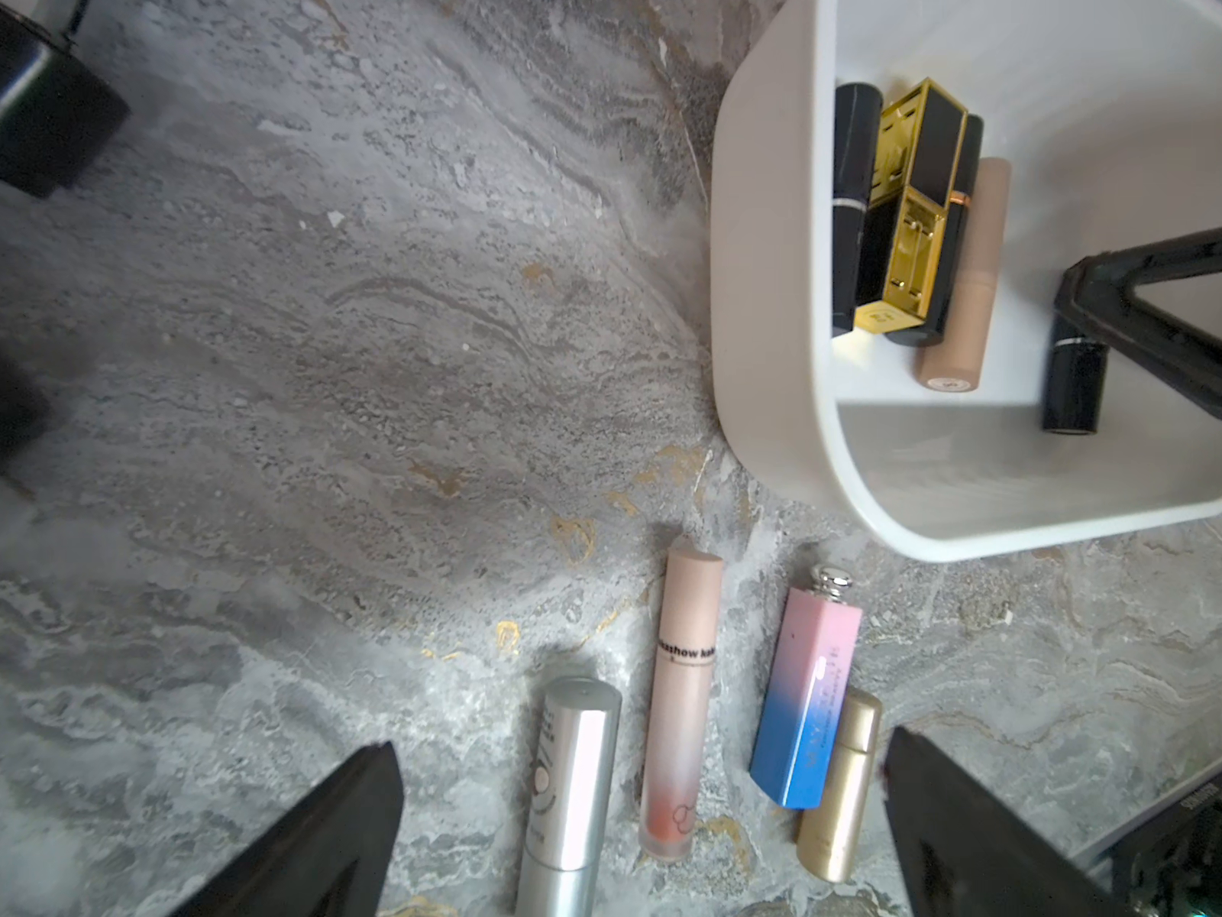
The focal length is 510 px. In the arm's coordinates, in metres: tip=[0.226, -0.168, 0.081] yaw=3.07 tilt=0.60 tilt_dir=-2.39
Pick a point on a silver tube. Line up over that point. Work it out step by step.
Silver tube: pixel (572, 787)
Where the gripper would land: (546, 634)
Offset right in the picture ≈ 0.001 m
Offset up in the picture ≈ -0.034 m
Picture right, in the arm's axes = (cos(yaw), sin(yaw)) = (cos(3.07), sin(3.07)) = (-0.997, 0.072)
Picture up, in the arm's axes = (-sin(yaw), cos(yaw)) = (-0.072, -0.997)
Move = offset right × picture right + offset up × picture up = 0.001 × (-0.997, 0.072) + (-0.034) × (-0.072, -0.997) = (0.001, 0.034) m
New position = tip + move = (0.226, -0.168) + (0.001, 0.034) = (0.227, -0.134) m
Distance to move = √(0.001² + 0.034²) = 0.034 m
Lined up before the move (within 0.02 m)? 0.034 ≥ 0.02, so no
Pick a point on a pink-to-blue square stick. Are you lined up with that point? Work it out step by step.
Pink-to-blue square stick: pixel (806, 698)
Where the gripper would land: (546, 634)
Offset right in the picture ≈ 0.087 m
Offset up in the picture ≈ -0.029 m
Picture right, in the arm's axes = (cos(yaw), sin(yaw)) = (cos(3.07), sin(3.07)) = (-0.997, 0.072)
Picture up, in the arm's axes = (-sin(yaw), cos(yaw)) = (-0.072, -0.997)
Move = offset right × picture right + offset up × picture up = 0.087 × (-0.997, 0.072) + (-0.029) × (-0.072, -0.997) = (-0.085, 0.035) m
New position = tip + move = (0.226, -0.168) + (-0.085, 0.035) = (0.141, -0.133) m
Distance to move = √((-0.085)² + 0.035²) = 0.092 m
Lined up (within 0.02 m)? 0.092 ≥ 0.02, so no
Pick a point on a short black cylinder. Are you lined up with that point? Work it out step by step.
Short black cylinder: pixel (1071, 388)
Where the gripper would land: (546, 634)
Offset right in the picture ≈ 0.241 m
Offset up in the picture ≈ 0.076 m
Picture right, in the arm's axes = (cos(yaw), sin(yaw)) = (cos(3.07), sin(3.07)) = (-0.997, 0.072)
Picture up, in the arm's axes = (-sin(yaw), cos(yaw)) = (-0.072, -0.997)
Move = offset right × picture right + offset up × picture up = 0.241 × (-0.997, 0.072) + 0.076 × (-0.072, -0.997) = (-0.246, -0.058) m
New position = tip + move = (0.226, -0.168) + (-0.246, -0.058) = (-0.020, -0.226) m
Distance to move = √((-0.246)² + (-0.058)²) = 0.253 m
Lined up (within 0.02 m)? 0.253 ≥ 0.02, so no
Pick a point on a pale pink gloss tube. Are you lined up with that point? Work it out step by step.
Pale pink gloss tube: pixel (677, 707)
Where the gripper would land: (546, 634)
Offset right in the picture ≈ 0.038 m
Offset up in the picture ≈ -0.023 m
Picture right, in the arm's axes = (cos(yaw), sin(yaw)) = (cos(3.07), sin(3.07)) = (-0.997, 0.072)
Picture up, in the arm's axes = (-sin(yaw), cos(yaw)) = (-0.072, -0.997)
Move = offset right × picture right + offset up × picture up = 0.038 × (-0.997, 0.072) + (-0.023) × (-0.072, -0.997) = (-0.036, 0.026) m
New position = tip + move = (0.226, -0.168) + (-0.036, 0.026) = (0.190, -0.142) m
Distance to move = √((-0.036)² + 0.026²) = 0.044 m
Lined up (within 0.02 m)? 0.044 ≥ 0.02, so no
